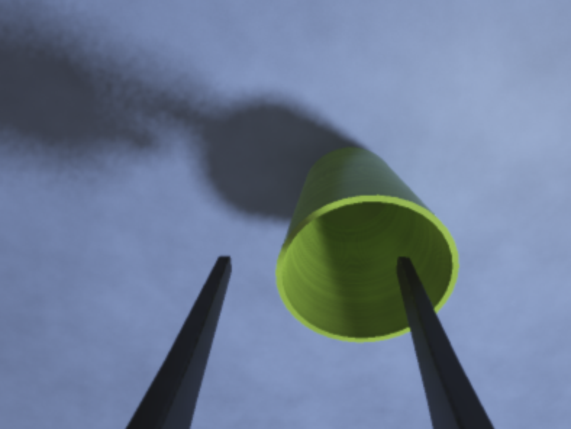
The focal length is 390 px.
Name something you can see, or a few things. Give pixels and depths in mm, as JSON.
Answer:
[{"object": "cup", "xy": [360, 250], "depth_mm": 257}]

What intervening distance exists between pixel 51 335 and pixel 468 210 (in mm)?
341

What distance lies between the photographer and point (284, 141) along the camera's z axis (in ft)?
0.818

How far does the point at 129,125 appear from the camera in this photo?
0.250m

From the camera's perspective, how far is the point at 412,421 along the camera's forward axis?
0.390 metres

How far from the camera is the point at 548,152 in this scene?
0.797 ft

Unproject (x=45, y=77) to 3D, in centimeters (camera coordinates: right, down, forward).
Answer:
(-14.3, -8.3, 23.7)

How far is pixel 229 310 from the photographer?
1.075 ft

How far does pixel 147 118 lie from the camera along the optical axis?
0.808ft

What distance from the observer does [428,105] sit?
23.1 centimetres

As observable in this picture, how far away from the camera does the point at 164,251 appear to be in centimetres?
30.0

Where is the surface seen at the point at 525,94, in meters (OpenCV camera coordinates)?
(0.149, -0.074, 0.224)
